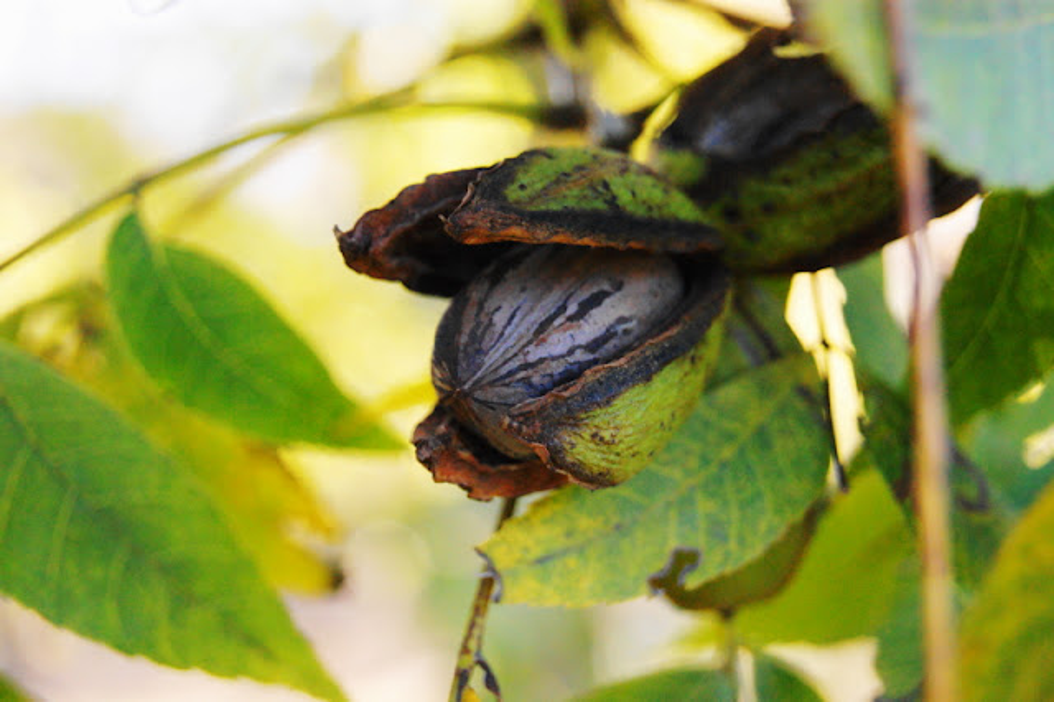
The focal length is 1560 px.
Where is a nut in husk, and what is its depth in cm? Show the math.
Location: (552, 313)
Edge pixels: (503, 162), (605, 485)
Apparent span = sqrt((605 - 503)^2 + (485 - 162)^2) = 339 px
Physical span ≈ 4.1 cm
Distance from the camera = focal length * physical span / apparent span = 1560 * 4.1 / 339 = 18.9 cm
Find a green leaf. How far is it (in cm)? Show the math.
Location: (677, 500)
Edge pixels: (503, 595), (819, 421)
Apparent span = sqrt((819 - 503)^2 + (595 - 421)^2) = 361 px
Physical span ≈ 4.7 cm
Distance from the camera = focal length * physical span / apparent span = 1560 * 4.7 / 361 = 20.3 cm
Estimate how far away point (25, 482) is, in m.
0.219
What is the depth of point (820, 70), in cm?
20.3
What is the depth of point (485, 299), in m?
0.190
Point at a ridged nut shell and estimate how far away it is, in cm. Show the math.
Location: (568, 351)
Edge pixels: (440, 397), (723, 295)
Apparent span = sqrt((723 - 440)^2 + (397 - 295)^2) = 301 px
Physical span ≈ 3.6 cm
Distance from the camera = focal length * physical span / apparent span = 1560 * 3.6 / 301 = 18.7 cm
